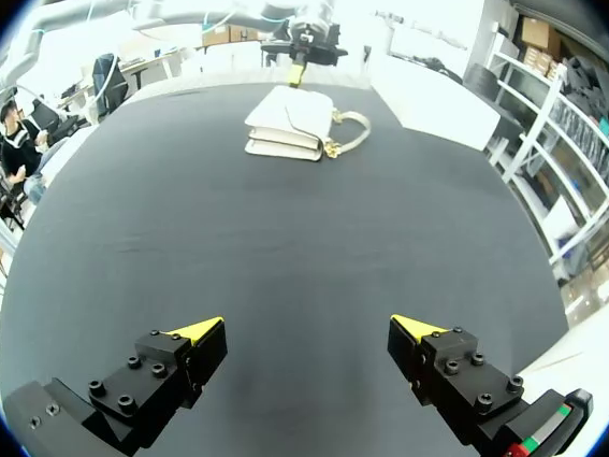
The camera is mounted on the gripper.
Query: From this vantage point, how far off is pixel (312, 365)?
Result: Its depth is about 7.5 in.
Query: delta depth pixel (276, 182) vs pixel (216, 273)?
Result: Depth difference is 3.8 in.
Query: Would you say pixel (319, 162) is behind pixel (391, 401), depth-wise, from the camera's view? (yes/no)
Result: Yes.
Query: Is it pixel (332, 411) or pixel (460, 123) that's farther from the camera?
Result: Pixel (460, 123) is further.
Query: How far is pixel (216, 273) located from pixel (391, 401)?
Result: Looks like 9.2 in.
